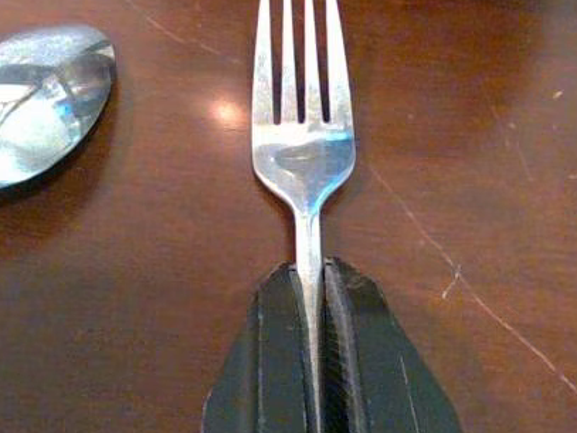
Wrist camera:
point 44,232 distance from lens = 11 cm
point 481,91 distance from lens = 14 cm
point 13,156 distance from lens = 11 cm
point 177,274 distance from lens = 11 cm
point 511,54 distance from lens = 15 cm
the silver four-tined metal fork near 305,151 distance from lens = 12 cm
